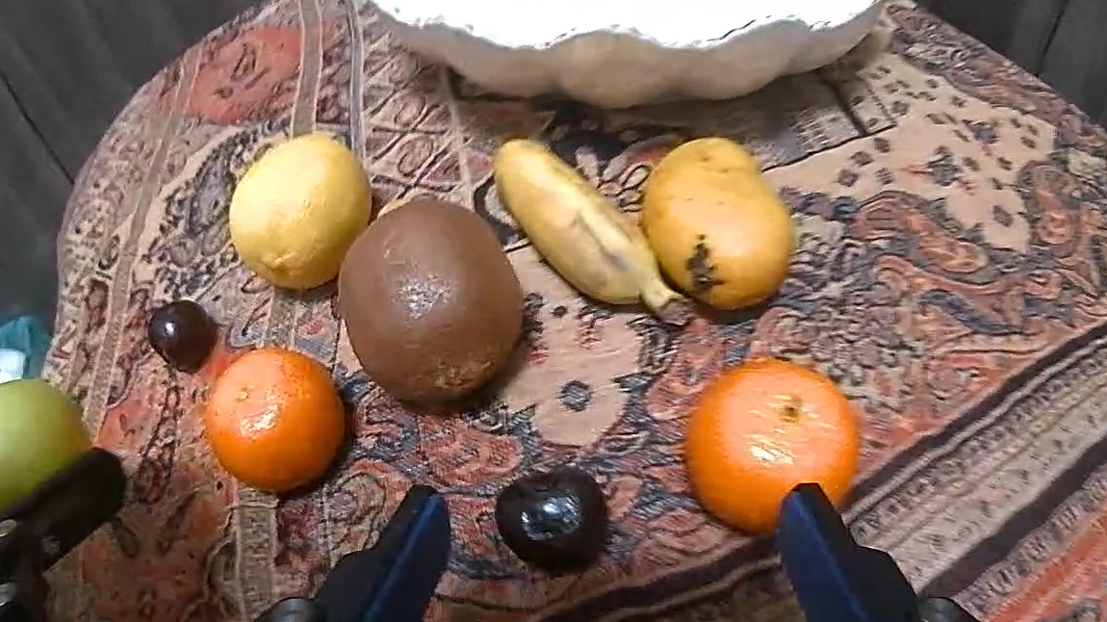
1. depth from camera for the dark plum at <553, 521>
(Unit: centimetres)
14.4
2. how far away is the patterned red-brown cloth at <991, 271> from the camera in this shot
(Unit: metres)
0.207
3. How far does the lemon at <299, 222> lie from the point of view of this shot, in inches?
7.1
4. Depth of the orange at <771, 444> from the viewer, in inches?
5.5
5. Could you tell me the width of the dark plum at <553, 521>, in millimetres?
28
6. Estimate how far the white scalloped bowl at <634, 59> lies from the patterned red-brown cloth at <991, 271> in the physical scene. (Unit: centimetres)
16.4
